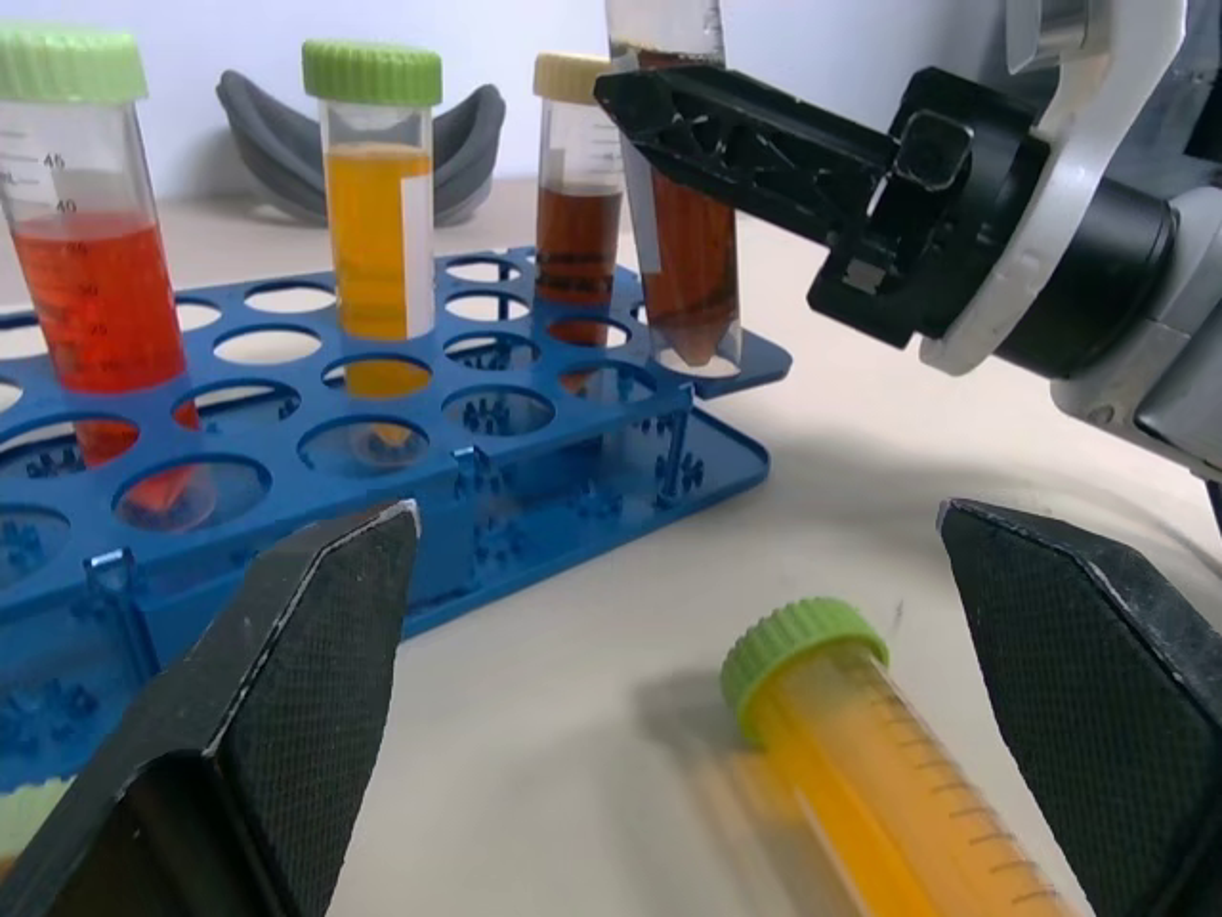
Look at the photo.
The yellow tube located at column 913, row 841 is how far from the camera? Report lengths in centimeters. 12 cm
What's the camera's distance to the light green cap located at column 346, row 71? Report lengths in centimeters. 19 cm
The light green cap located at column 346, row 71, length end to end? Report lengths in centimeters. 3 cm
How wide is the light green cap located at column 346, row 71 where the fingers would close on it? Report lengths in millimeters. 15 mm
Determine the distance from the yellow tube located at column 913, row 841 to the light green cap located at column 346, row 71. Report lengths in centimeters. 21 cm
